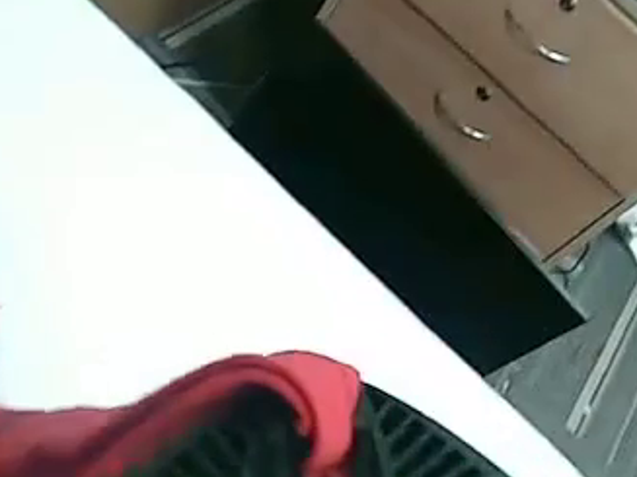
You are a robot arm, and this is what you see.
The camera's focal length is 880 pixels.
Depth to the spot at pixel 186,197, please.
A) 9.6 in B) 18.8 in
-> B
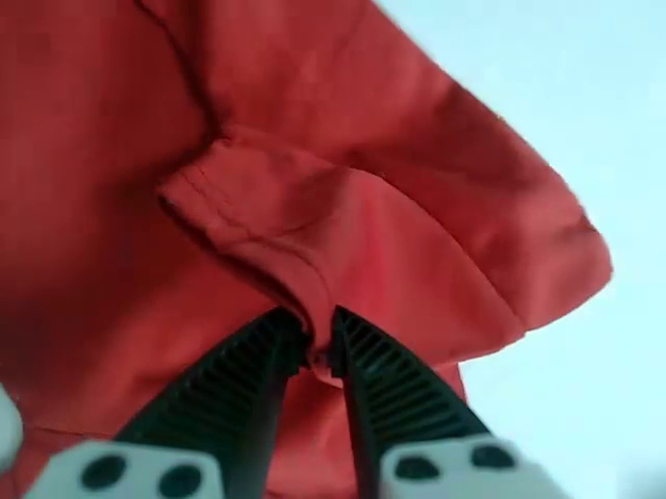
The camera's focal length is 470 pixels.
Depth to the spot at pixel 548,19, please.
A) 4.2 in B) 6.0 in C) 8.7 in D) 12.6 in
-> C
